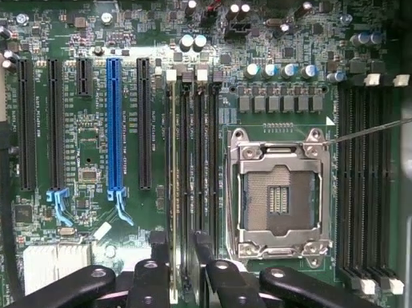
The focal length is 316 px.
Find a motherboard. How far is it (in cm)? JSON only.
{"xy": [88, 139], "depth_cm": 22.4}
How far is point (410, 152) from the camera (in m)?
0.226
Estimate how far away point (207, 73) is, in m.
0.206
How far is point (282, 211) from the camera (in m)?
0.227
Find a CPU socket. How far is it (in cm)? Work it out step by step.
Location: (277, 196)
Edges: (278, 143), (278, 257)
Apparent span = 257 - 143 = 114 px
True span ≈ 8.3 cm
Distance = focal length × true span / apparent span = 316 × 8.3 / 114 = 23.0 cm
